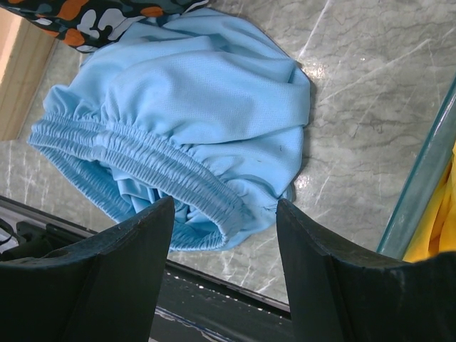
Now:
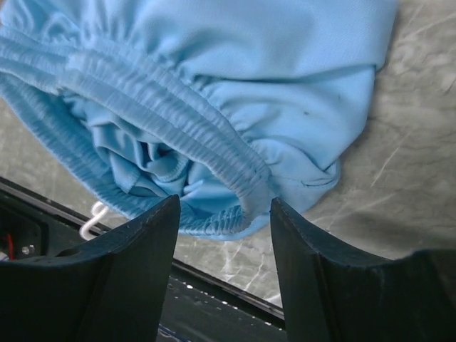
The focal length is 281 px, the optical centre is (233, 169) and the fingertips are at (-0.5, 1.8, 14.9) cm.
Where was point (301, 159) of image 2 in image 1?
[260, 191]
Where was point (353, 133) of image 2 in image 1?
[294, 170]
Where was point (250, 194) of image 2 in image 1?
[225, 222]
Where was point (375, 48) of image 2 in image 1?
[298, 115]
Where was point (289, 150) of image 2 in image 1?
[252, 186]
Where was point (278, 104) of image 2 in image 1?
[240, 156]
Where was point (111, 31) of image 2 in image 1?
[122, 120]
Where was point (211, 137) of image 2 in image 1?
[197, 184]
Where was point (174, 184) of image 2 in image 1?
[180, 212]
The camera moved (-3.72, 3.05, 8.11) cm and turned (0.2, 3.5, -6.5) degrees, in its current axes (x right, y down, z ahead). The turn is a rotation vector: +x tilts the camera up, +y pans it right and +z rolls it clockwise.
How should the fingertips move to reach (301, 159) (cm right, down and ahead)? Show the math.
Match in image 1: (260, 191)
Lens distortion: small
Without the rotation = (260, 191) rotated by (-0.2, -3.5, 6.5) degrees = (240, 194)
Shift in x = 240 - 301 = -61 px
Pixels from centre = 240 - 233 = 7 px
Depth = (focal length * move right - pixels from centre * move ahead) / shift = (281 * (-3.72) - 7 * 8.11) / (-61) = (-1045.32 - 56.77) / (-61) = -1102.09 / (-61) = 18.1 cm
Right of the camera = (x - centre x) * depth / focal length = (301 - 233) * 18.1 / 281 = 4.4 cm
Down from the camera = (y - centre y) * depth / focal length = (159 - 169) * 18.1 / 281 = -0.6 cm
Offset = (right, down, depth) - fingertips = (4.4, -0.6, 18.1) - (-0.5, 1.8, 14.9) = (4.9, -2.4, 3.2) cm
Would the fingertips close on that exact spot? no
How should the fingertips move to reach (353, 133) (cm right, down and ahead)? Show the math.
Match in image 1: (294, 170)
Lens distortion: small
Without the rotation = (294, 170) rotated by (-0.2, -3.5, 6.5) degrees = (276, 177)
Shift in x = 276 - 353 = -77 px
Pixels from centre = 276 - 233 = 43 px
Depth = (focal length * move right - pixels from centre * move ahead) / shift = (281 * (-3.72) - 43 * 8.11) / (-77) = (-1045.32 - 348.73) / (-77) = -1394.05 / (-77) = 18.1 cm
Right of the camera = (x - centre x) * depth / focal length = (353 - 233) * 18.1 / 281 = 7.7 cm
Down from the camera = (y - centre y) * depth / focal length = (133 - 169) * 18.1 / 281 = -2.3 cm
Offset = (right, down, depth) - fingertips = (7.7, -2.3, 18.1) - (-0.5, 1.8, 14.9) = (8.2, -4.1, 3.2) cm
Would the fingertips close on that exact spot? no
